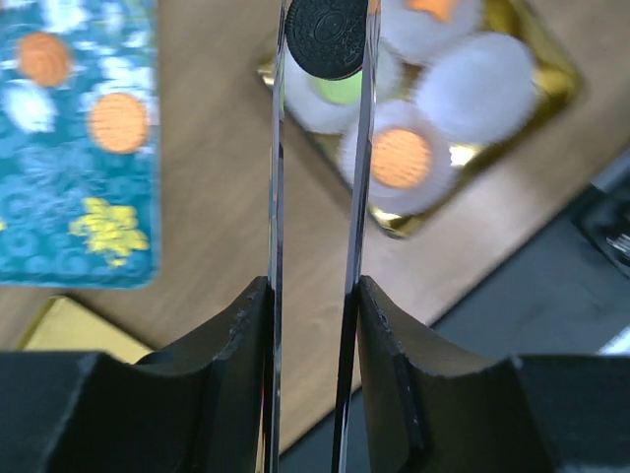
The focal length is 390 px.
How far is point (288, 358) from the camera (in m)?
0.347
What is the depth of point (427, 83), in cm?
29.3
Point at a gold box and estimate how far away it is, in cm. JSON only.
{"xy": [551, 81], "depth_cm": 29.4}
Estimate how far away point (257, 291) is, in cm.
12.6
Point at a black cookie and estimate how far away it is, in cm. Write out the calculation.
Location: (330, 37)
Opposite edges: (286, 40), (364, 40)
Size in pixels = 364 - 286 = 78 px
Actual size ≈ 3.8 cm
Depth = focal length · actual size / size in pixels = 390 · 3.8 / 78 = 19.0 cm
